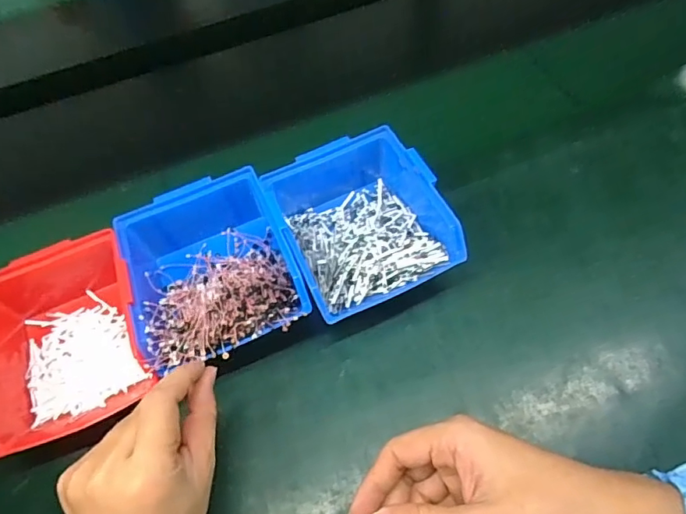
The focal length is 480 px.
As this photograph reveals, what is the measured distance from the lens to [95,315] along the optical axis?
0.411 metres

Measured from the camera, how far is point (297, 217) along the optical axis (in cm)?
44.1

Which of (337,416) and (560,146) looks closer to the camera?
(337,416)

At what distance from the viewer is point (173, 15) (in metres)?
0.827

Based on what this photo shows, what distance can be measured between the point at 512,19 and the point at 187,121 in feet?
2.278

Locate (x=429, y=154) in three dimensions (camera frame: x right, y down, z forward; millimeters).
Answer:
(87, -104, 491)

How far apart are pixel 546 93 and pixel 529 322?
255mm

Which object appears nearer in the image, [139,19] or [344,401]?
[344,401]

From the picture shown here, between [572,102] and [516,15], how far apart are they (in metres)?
0.503

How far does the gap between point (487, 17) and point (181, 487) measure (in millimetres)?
944

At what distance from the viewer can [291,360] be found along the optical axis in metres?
0.385

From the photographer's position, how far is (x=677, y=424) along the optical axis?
0.336 metres

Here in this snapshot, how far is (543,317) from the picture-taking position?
0.384m

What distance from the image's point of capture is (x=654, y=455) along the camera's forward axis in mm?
330

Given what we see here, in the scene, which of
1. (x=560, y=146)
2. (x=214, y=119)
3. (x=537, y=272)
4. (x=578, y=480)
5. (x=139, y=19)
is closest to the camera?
(x=578, y=480)

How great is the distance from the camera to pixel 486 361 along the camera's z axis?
0.369 meters

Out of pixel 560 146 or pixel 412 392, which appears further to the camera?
pixel 560 146

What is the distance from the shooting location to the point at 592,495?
0.249m

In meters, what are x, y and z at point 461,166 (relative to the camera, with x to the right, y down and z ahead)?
(0.115, -0.088, 0.470)

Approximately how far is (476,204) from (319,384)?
0.710 feet

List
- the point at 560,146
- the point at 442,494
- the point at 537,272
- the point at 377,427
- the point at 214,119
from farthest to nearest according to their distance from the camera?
the point at 214,119, the point at 560,146, the point at 537,272, the point at 377,427, the point at 442,494

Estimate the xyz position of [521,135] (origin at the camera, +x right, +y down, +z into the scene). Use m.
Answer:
(0.176, -0.120, 0.476)

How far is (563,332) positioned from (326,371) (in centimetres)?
18.7
